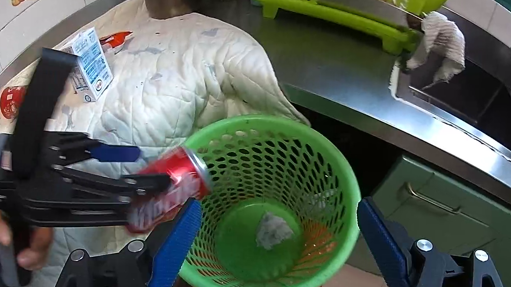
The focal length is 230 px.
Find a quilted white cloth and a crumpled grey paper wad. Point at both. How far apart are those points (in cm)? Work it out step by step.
Quilted white cloth: pixel (167, 81), depth ≈ 30.2 cm
Crumpled grey paper wad: pixel (273, 230), depth ≈ 47.1 cm
Gap across the image ≈ 32.3 cm
Depth gap = 47.1 - 30.2 = 16.9 cm
Straight-line distance = √(gap across the image² + depth gap²) = √(32.3² + 16.9²) = 36.5 cm
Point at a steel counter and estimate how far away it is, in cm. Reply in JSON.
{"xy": [333, 66], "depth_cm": 35.8}
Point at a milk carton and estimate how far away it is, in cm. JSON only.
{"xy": [90, 60], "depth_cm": 24.4}
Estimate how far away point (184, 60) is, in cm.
32.8
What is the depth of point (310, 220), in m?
0.422
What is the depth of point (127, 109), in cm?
26.4
